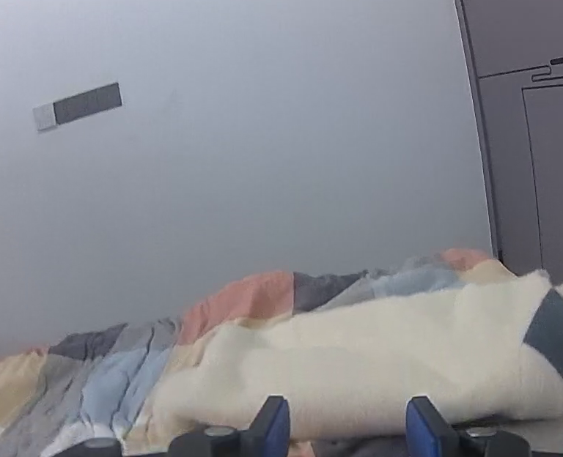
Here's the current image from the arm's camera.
**Say the depth of the spot at 396,3. (in metres) Format: JSON**
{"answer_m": 1.92}

**How far is the spot at 396,3 away from the spot at 172,84 (metres)? Format: JSON**
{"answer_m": 0.89}

**Estimate how far from the lens the spot at 474,196 is. (in metres) Format: JSON**
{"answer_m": 2.07}

**From where this photo was taken, how far away is the spot at 103,315 (metres)? Format: JSON**
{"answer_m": 2.09}

**In this picture, how far from the camera is the spot at 225,5 (metres)? Format: JSON**
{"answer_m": 1.89}

**Under 0.8 m from the camera, the spot at 316,165? Format: JSON**
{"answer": false}

**The spot at 91,120 — depth (metres)? Format: JSON**
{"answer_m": 1.95}

**how far the spot at 103,315 from the spot at 91,120
(in metres) Format: JSON**
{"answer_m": 0.76}

